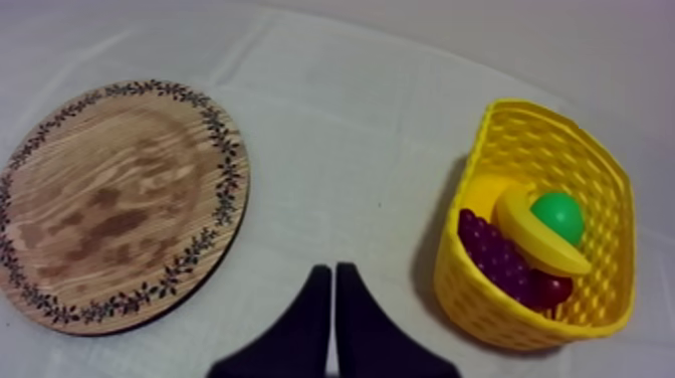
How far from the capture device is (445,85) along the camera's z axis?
19.72 inches

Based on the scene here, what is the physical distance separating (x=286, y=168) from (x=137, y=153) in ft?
0.54

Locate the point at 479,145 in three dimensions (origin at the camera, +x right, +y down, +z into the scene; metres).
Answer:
(0.104, -0.036, 0.298)

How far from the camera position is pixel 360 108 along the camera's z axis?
45.2 cm

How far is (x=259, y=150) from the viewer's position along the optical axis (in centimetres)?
39.6

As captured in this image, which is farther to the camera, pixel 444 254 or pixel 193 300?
pixel 193 300

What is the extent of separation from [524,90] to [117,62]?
1.928 ft

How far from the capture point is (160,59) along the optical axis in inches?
17.99

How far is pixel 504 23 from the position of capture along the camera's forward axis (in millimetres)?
496

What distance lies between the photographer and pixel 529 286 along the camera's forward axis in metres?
0.30

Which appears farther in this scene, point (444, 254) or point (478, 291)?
point (444, 254)

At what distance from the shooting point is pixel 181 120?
39.5 cm

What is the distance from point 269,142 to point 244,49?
0.554ft

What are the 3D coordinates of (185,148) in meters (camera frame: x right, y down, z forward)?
(-0.169, -0.043, 0.378)

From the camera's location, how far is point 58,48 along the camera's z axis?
0.45 m

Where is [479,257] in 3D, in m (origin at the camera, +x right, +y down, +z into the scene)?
(0.108, 0.056, 0.306)

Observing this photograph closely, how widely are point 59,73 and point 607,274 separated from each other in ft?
2.30

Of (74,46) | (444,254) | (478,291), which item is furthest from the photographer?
(74,46)

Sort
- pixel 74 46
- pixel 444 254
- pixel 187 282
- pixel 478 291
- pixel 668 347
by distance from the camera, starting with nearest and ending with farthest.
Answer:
1. pixel 478 291
2. pixel 444 254
3. pixel 187 282
4. pixel 668 347
5. pixel 74 46

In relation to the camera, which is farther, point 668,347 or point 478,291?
point 668,347

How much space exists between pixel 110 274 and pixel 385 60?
0.42m

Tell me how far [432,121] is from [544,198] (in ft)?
0.55

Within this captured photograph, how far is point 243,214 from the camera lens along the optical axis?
0.35 metres
